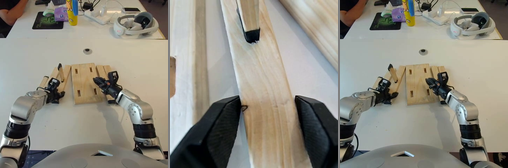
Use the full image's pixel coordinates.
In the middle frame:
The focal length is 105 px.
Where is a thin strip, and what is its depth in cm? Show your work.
Location: (258, 69)
Edges: (238, 89), (287, 80)
Span in the image = √((287 − 238)² + (89 − 80)²) = 50 px
Physical span ≈ 4.2 cm
Depth = focal length × physical span ÷ span in the image = 105 × 4.2 ÷ 50 = 8.8 cm
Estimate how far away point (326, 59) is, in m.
0.120
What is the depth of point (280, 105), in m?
0.083
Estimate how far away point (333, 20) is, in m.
0.093
